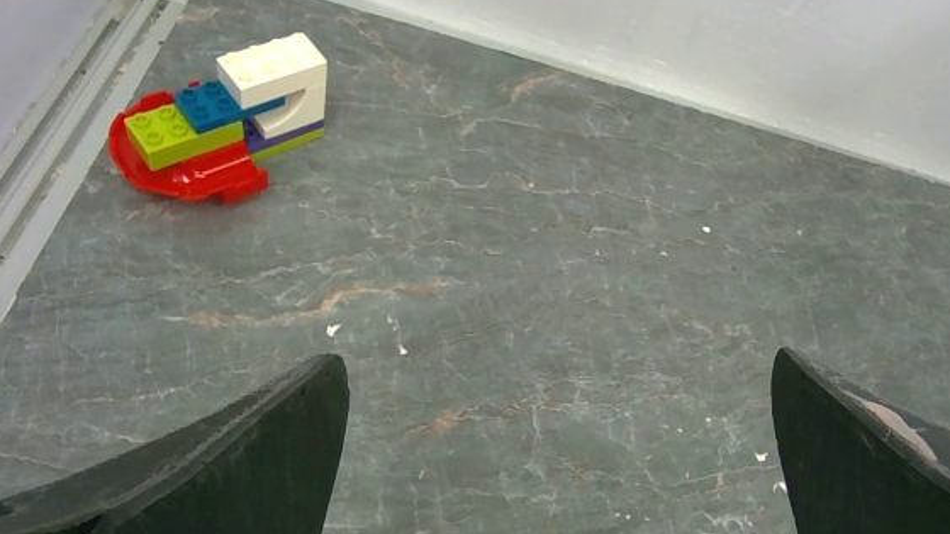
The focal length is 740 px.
the green block at column 167, row 139 from gripper fingertips: 17 in
